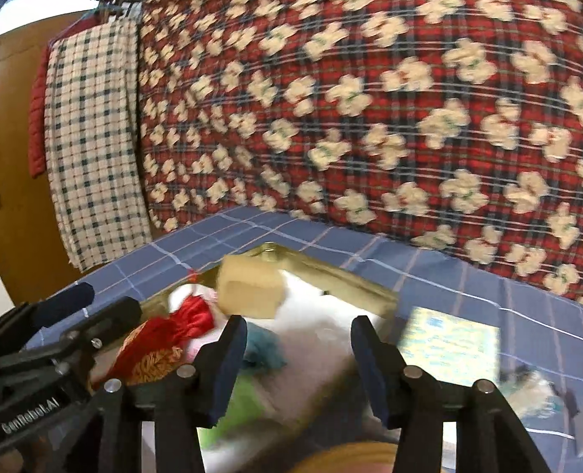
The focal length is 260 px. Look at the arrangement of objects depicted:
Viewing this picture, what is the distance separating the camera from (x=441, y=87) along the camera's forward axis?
0.281m

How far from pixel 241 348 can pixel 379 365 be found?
5.9 centimetres

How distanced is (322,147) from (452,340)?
0.377 metres

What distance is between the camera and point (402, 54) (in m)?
0.292

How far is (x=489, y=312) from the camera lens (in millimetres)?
261

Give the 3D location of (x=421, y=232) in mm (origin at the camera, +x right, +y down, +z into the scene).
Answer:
(225, -10, 410)

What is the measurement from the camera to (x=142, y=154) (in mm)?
823

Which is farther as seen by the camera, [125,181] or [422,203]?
[125,181]

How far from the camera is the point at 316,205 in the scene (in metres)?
0.522

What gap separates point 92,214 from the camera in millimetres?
774

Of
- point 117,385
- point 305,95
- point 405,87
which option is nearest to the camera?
point 117,385

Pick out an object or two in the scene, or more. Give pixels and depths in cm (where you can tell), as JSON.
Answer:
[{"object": "clear wrapper", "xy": [538, 385]}, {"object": "round yellowish lid", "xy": [362, 469], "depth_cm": 9.4}, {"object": "tan sponge", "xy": [250, 291], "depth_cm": 24.7}, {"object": "pale patterned packet", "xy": [450, 343], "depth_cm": 16.9}, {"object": "tin", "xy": [337, 280], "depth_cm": 29.3}, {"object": "teal cloth", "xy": [263, 348], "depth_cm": 16.8}]

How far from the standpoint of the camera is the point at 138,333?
14.8 cm

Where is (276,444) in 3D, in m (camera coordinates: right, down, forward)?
(-0.010, 0.127, 0.120)

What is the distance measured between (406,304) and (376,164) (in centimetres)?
23.1

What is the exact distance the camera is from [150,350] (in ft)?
0.507

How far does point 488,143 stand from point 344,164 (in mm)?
249
